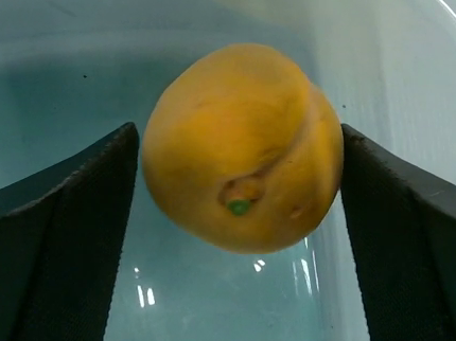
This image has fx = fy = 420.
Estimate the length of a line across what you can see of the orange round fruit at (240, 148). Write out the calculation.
Real size ≈ 6.2 cm
Endpoints: (173, 81), (317, 225)
Size in the image = sqrt((317 - 173)^2 + (225 - 81)^2) = 204 px
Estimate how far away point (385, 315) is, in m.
0.10
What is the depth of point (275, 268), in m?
0.18
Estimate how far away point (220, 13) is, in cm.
16.0
